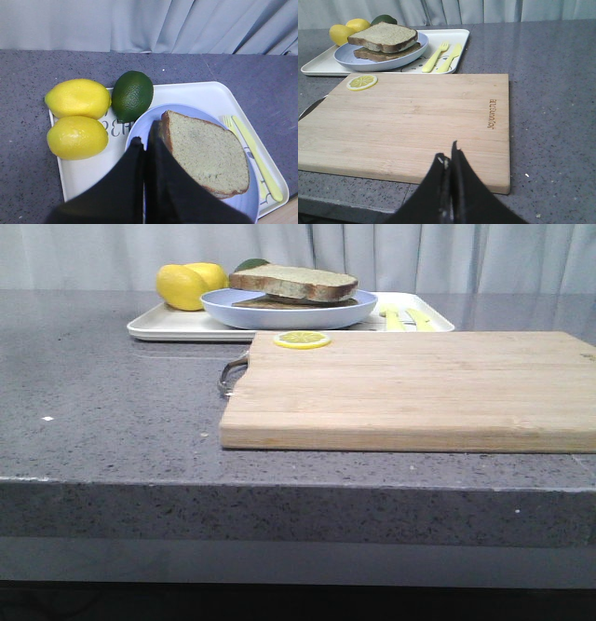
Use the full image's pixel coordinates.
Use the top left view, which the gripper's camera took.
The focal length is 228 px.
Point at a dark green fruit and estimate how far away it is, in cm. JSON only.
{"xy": [132, 95], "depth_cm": 33.7}
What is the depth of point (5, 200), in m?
0.263
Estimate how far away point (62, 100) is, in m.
0.296
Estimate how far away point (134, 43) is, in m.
0.470
